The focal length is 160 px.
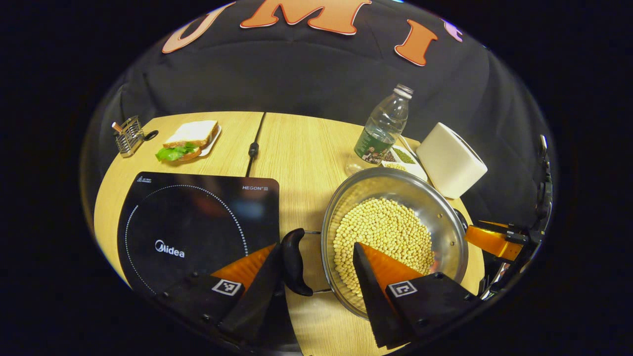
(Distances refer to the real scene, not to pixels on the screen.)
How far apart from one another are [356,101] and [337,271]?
52.2 centimetres

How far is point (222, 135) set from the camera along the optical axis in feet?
1.072

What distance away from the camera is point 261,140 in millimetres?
343

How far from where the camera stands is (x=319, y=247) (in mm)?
206

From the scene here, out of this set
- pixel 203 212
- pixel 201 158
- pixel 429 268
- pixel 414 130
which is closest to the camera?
pixel 203 212

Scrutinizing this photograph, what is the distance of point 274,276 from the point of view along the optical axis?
0.101m

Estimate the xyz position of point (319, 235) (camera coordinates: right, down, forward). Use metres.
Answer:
(0.006, 0.093, 0.221)

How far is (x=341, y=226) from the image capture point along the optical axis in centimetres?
21.2

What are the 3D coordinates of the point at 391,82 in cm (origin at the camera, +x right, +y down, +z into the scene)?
(24.8, -36.2, 38.0)

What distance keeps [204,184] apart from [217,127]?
22.7 cm

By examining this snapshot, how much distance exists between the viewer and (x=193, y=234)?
0.129 metres

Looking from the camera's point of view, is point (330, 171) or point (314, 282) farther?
point (330, 171)

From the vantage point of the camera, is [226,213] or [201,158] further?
[201,158]

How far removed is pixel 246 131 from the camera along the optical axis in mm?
355

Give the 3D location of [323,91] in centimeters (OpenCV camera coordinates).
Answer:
(2.4, -30.7, 41.7)

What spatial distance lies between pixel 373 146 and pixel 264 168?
199 mm

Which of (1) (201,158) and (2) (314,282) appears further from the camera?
(1) (201,158)

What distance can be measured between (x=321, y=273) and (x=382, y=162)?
11.91 inches

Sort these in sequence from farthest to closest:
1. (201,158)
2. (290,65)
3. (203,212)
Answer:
(290,65)
(201,158)
(203,212)

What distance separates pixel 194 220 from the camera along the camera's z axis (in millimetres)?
140

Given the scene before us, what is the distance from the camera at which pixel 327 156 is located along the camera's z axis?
35.0 centimetres

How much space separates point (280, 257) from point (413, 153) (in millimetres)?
528
